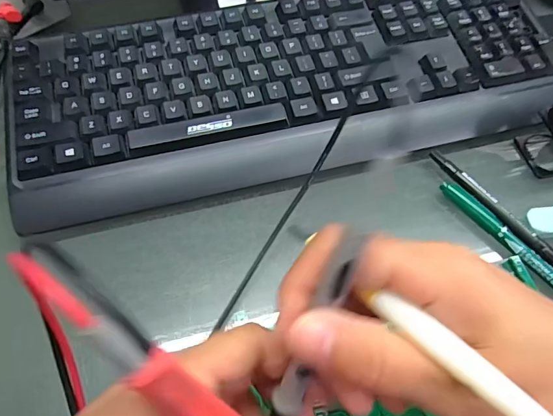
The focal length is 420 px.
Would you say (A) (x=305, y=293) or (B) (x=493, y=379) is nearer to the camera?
(B) (x=493, y=379)

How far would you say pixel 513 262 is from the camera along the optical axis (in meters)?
0.28

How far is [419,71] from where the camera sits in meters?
0.33

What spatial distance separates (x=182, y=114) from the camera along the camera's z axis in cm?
29.7

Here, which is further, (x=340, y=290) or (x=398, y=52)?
(x=398, y=52)

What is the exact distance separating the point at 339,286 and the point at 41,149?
0.773 ft

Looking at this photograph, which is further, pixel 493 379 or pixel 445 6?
pixel 445 6

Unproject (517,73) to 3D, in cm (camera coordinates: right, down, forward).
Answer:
(19.2, -10.7, 33.6)

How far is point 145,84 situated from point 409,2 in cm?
23.1

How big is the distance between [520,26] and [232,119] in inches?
10.30

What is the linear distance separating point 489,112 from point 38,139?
13.23 inches

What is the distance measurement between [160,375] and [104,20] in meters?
0.38

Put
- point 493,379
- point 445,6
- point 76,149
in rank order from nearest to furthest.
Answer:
point 493,379 < point 76,149 < point 445,6

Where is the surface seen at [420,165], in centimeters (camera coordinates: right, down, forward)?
(10.9, -3.2, 31.8)

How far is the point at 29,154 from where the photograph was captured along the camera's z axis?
10.75 inches

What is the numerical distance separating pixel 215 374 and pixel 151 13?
0.38m

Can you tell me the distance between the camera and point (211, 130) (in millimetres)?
292

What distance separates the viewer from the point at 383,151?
0.32 meters

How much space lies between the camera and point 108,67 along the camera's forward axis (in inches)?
12.15

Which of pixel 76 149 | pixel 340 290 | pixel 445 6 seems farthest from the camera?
pixel 445 6

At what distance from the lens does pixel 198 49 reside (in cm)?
32.2

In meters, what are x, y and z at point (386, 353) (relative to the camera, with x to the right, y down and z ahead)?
(0.034, 0.045, 0.129)

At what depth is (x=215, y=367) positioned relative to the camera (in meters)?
0.15
